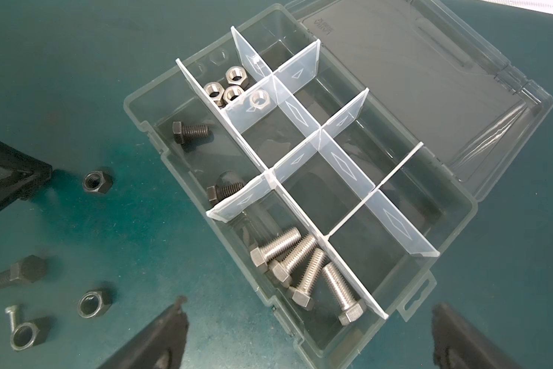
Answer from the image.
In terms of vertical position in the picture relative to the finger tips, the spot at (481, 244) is further up.
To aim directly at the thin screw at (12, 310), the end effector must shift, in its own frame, down.
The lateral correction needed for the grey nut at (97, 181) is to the left.
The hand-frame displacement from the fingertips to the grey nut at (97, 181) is 8.7 inches to the left, 1.5 inches down and 7.0 inches forward.
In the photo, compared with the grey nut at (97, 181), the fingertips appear lower.
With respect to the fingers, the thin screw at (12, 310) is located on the left.
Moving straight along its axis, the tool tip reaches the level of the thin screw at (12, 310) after 3.7 inches.
